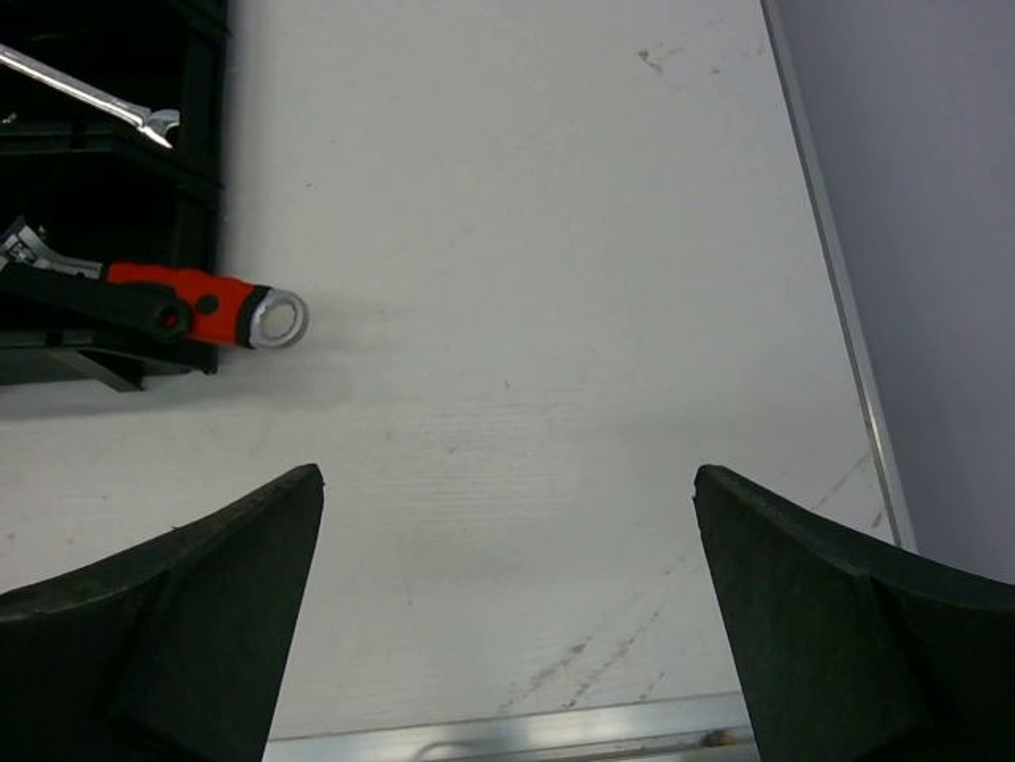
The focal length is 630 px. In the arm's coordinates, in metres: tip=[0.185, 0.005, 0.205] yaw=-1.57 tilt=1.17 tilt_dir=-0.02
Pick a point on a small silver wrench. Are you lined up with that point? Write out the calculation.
Small silver wrench: pixel (72, 88)
Going straight down, the gripper lands at: (488, 550)
Offset right in the picture ≈ -0.262 m
Offset up in the picture ≈ 0.275 m
Picture right, in the arm's axes = (cos(yaw), sin(yaw)) = (cos(-1.57), sin(-1.57)) = (0.001, -1.000)
Picture up, in the arm's axes = (-sin(yaw), cos(yaw)) = (1.000, 0.001)
Move = offset right × picture right + offset up × picture up = -0.262 × (0.001, -1.000) + 0.275 × (1.000, 0.001) = (0.275, 0.262) m
Target = tip + move = (0.185, 0.005) + (0.275, 0.262) = (0.460, 0.267) m
Length of the move = √(0.275² + 0.262²) = 0.380 m
Lined up (within 0.02 m)? 0.380 ≥ 0.02, so no
